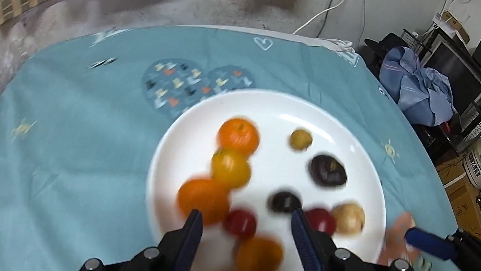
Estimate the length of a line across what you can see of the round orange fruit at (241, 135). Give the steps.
Real span: about 4.3 cm
Edge pixels: (220, 128), (259, 142)
Span in pixels = sqrt((259 - 220)^2 + (142 - 128)^2) = 41 px
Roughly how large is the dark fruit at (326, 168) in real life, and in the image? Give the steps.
Real span: about 3.8 cm
Edge pixels: (323, 154), (331, 187)
Span in pixels = sqrt((331 - 323)^2 + (187 - 154)^2) = 34 px
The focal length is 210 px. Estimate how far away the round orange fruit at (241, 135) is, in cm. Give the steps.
Distance from the camera = focal length * real span / span in pixels = 210 * 4.3 / 41 = 22.0 cm
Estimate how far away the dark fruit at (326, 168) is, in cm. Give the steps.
Distance from the camera = focal length * real span / span in pixels = 210 * 3.8 / 34 = 23.5 cm
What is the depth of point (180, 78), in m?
0.280
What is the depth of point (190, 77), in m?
0.286
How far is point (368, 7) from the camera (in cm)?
77.2
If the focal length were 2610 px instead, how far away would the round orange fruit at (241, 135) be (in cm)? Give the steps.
Distance from the camera = focal length * real span / span in pixels = 2610 * 4.3 / 41 = 273.7 cm
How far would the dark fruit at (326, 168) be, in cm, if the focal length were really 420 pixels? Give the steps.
Distance from the camera = focal length * real span / span in pixels = 420 * 3.8 / 34 = 46.9 cm
